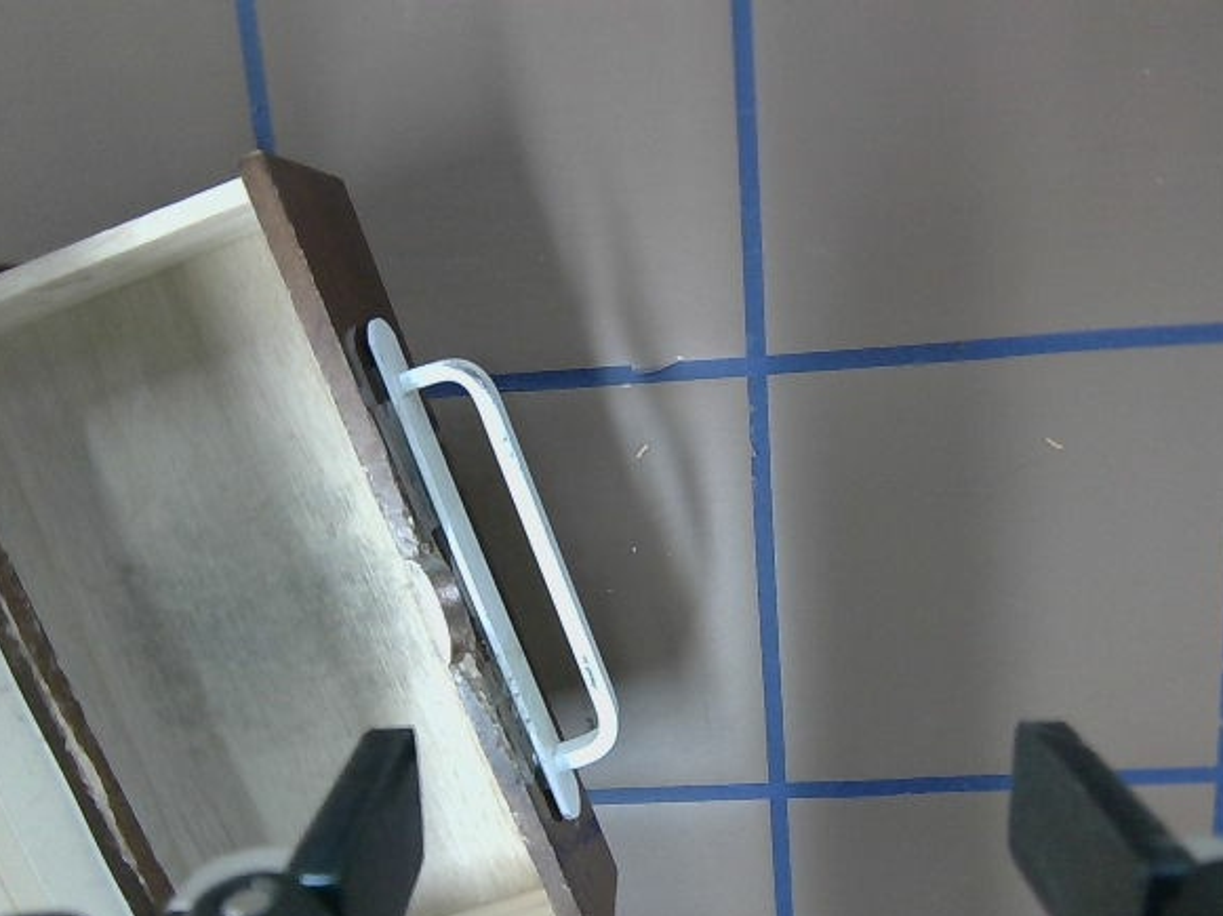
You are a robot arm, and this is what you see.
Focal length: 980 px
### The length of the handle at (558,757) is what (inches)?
6.4in

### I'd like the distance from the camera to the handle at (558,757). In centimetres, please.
38.1cm

